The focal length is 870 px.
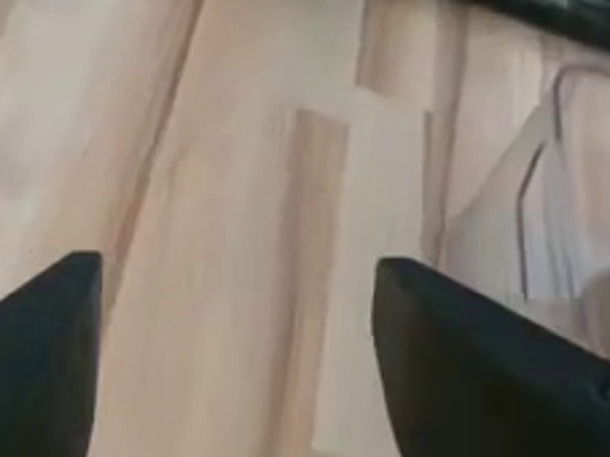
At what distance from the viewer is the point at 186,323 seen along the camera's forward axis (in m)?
0.37

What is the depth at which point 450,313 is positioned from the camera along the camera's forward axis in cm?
9.0

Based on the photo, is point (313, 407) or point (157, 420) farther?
point (313, 407)

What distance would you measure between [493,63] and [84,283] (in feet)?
1.55

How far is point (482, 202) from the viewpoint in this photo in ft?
1.55

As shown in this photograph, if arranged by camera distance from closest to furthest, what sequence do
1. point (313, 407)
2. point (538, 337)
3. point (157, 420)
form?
point (538, 337)
point (157, 420)
point (313, 407)

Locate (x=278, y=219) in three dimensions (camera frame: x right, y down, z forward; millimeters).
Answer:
(-14, -5, 418)

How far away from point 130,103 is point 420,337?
347mm

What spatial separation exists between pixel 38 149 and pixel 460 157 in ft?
0.74

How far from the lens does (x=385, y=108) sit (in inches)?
18.94

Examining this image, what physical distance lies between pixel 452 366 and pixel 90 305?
0.04 meters

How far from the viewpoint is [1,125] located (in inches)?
15.17

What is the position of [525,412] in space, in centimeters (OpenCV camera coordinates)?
(1.7, 1.4, 7.4)

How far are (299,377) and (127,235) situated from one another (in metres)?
0.10

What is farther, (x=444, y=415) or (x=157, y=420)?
(x=157, y=420)

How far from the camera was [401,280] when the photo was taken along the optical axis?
0.10 meters

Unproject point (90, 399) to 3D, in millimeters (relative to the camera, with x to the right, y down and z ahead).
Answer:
(-24, 19, 99)

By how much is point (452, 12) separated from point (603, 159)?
0.12 metres

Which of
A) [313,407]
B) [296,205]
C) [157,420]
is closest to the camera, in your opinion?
[157,420]

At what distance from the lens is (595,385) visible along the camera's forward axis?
7.6 cm

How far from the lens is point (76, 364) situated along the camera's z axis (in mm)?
87

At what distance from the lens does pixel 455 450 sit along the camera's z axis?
88 millimetres
